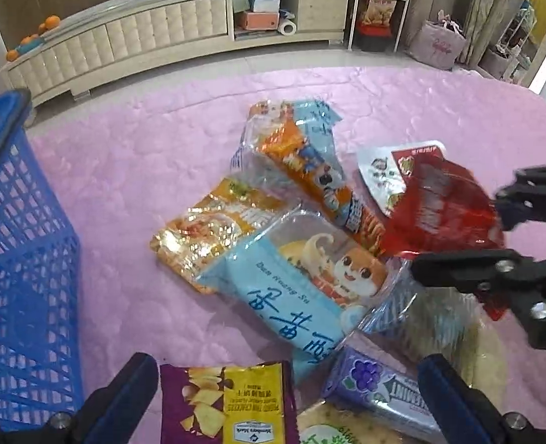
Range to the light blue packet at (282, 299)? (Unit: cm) around 15.0 cm
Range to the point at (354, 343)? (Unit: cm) around 13.8 cm
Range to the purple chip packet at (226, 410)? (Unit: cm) around 13.2 cm
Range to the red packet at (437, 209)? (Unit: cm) around 13.7 cm
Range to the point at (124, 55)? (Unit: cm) around 114.8 cm
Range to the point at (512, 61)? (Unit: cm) around 150.0 cm
